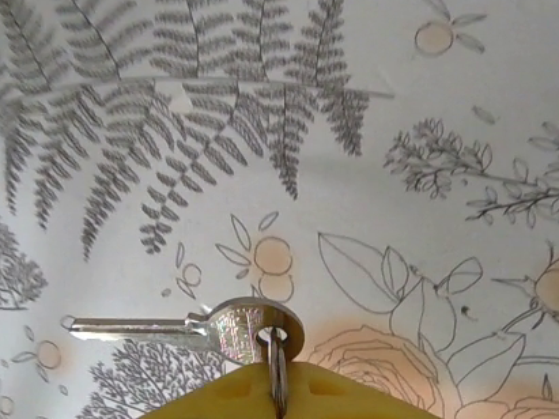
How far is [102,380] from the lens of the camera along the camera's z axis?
0.524 ft

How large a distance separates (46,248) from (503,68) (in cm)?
13.7

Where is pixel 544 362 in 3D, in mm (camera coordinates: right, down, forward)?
(60, 35, 122)

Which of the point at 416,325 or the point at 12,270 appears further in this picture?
the point at 12,270

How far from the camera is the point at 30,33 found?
159 millimetres

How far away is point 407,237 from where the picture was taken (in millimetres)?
129

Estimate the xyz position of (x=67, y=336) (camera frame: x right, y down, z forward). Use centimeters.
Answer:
(-6.5, 3.9, 16.3)

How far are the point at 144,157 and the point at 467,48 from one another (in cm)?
8.9

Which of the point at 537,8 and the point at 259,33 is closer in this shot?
the point at 537,8

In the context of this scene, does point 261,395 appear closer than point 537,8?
Yes

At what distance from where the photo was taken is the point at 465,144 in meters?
0.124

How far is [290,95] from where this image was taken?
13.6cm

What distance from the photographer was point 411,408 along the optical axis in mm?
75

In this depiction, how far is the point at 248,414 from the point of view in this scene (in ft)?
0.243

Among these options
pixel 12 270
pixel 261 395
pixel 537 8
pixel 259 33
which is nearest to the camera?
pixel 261 395

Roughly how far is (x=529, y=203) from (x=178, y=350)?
0.326 feet

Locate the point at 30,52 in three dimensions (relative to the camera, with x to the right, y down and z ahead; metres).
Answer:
(-0.077, -0.048, 0.160)

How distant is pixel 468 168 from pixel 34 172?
0.126 meters

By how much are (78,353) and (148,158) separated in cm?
6.4

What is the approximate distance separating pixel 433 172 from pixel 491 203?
0.049 feet

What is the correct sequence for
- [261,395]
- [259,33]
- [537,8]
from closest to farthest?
[261,395], [537,8], [259,33]

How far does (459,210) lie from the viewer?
125 millimetres

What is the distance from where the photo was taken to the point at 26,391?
16.9 centimetres
